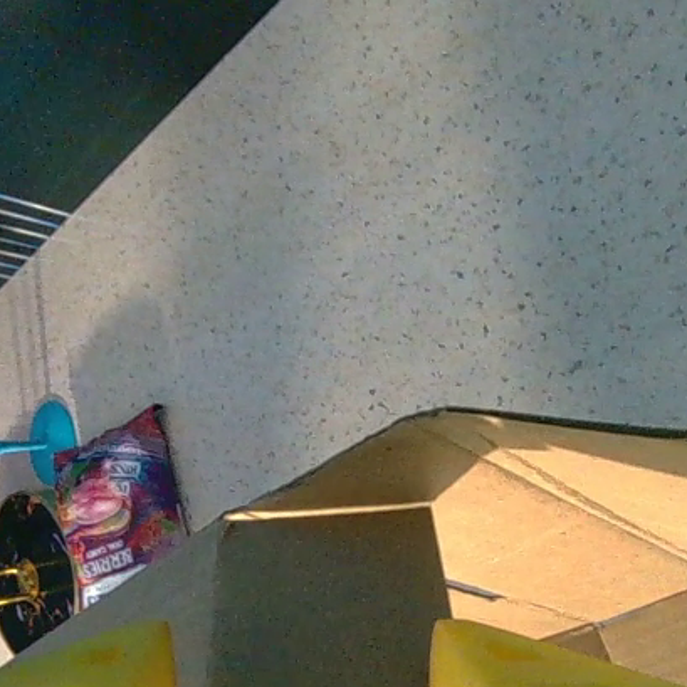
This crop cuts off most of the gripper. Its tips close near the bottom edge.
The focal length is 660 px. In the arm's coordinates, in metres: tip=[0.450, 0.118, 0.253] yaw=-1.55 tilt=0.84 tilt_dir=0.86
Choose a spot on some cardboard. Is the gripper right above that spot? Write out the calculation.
Cardboard: at (588, 538)
Spot straight below the gripper: (350, 635)
Offset right in the picture ~ 0.016 m
Offset up in the picture ~ 0.009 m
Picture right, in the arm's axes = (cos(yaw), sin(yaw)) = (cos(-1.55), sin(-1.55)) = (0.021, -1.000)
Picture up, in the arm's axes = (-sin(yaw), cos(yaw)) = (1.000, 0.021)
Move = offset right * picture right + offset up * picture up = 0.016 * (0.021, -1.000) + 0.009 * (1.000, 0.021) = (0.009, -0.016) m
Target = tip + move = (0.450, 0.118) + (0.009, -0.016) = (0.459, 0.102) m
Length of the move = sqrt(0.009**2 + (-0.016)**2) = 0.018 m
Lined up (within 0.02 m)? 0.018 < 0.02, so yes
